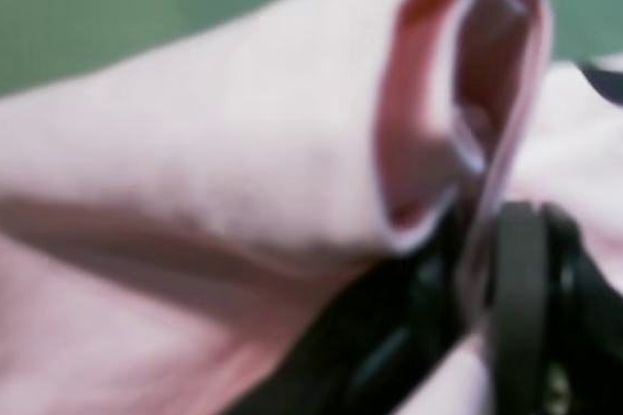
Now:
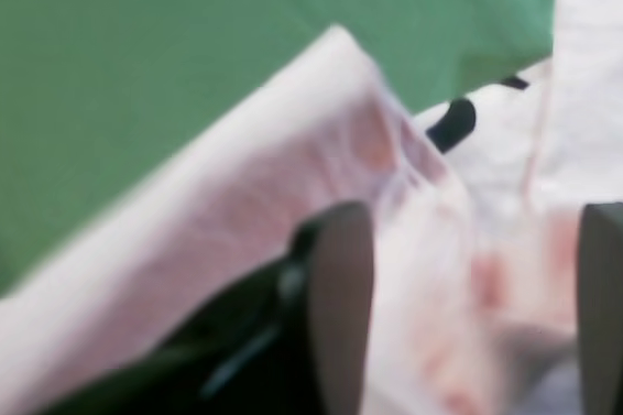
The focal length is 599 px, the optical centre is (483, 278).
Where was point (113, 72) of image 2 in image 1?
out of view
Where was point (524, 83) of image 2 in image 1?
out of view
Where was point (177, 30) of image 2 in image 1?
out of view
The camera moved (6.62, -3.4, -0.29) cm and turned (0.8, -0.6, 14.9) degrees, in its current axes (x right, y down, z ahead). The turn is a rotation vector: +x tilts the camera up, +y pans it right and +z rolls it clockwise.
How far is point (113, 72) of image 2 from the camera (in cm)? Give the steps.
In image 1: out of view, so can't triangulate
Depth by eye ≈ 21.5 cm
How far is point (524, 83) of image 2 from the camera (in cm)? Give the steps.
In image 1: out of view, so can't triangulate
Depth by eye ≈ 21.3 cm
